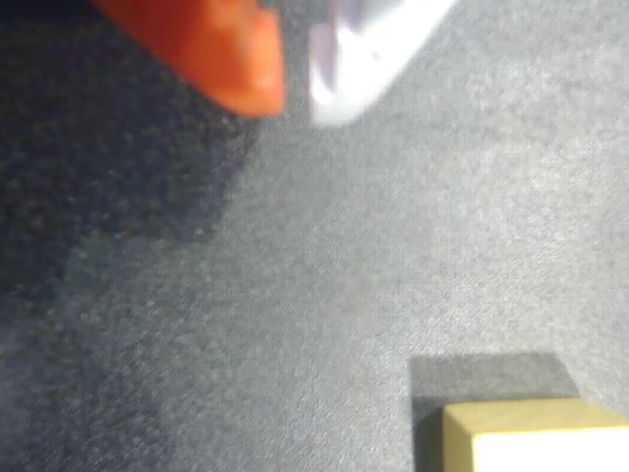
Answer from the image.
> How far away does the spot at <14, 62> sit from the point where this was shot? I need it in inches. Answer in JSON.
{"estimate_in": 4.4}
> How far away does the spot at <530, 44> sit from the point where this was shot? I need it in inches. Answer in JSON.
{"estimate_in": 4.4}
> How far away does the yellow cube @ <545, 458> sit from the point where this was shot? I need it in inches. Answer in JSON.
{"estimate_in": 3.9}
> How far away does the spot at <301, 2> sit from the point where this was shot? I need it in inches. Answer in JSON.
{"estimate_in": 4.4}
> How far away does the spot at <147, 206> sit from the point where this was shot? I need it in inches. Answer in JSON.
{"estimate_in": 4.5}
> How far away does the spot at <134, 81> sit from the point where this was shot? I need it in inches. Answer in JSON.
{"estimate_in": 4.4}
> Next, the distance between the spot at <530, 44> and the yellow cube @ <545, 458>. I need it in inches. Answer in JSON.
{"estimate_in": 2.3}
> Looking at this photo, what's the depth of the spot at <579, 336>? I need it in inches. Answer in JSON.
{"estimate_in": 4.7}
